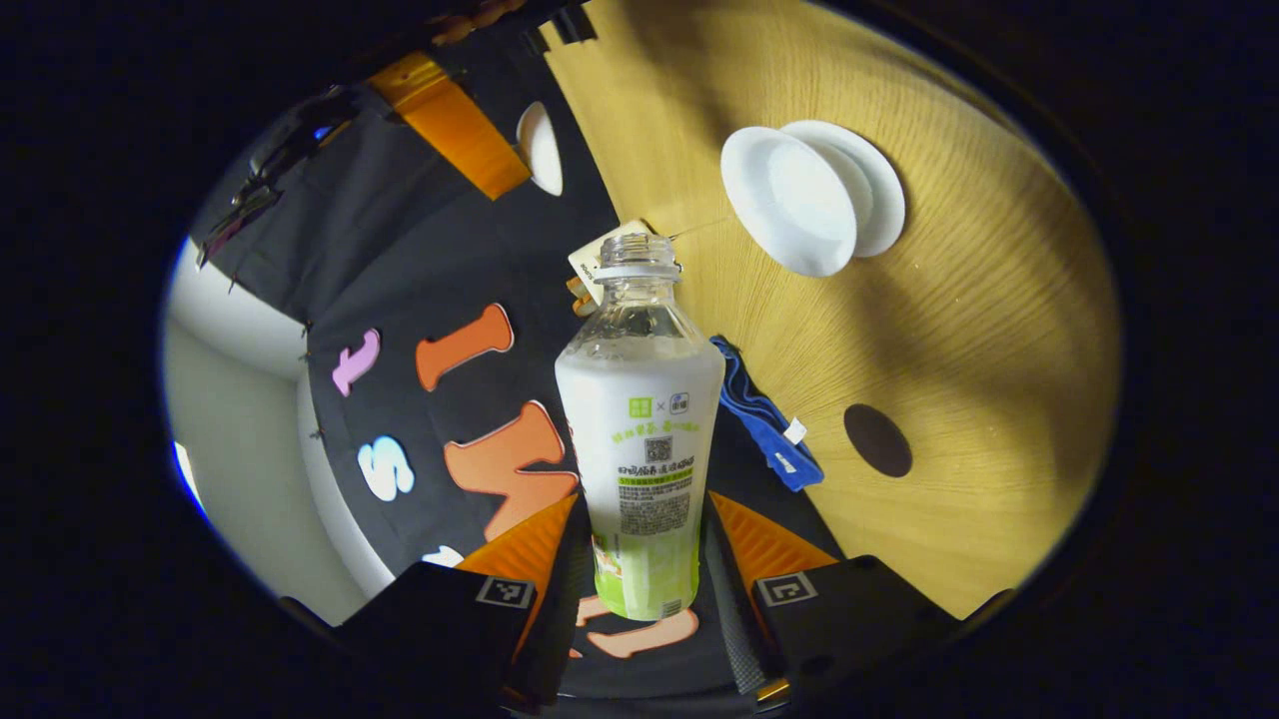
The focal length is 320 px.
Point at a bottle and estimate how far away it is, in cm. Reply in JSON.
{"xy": [637, 365], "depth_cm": 8.6}
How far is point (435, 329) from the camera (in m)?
0.632
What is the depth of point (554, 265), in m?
0.610
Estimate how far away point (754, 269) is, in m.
0.280
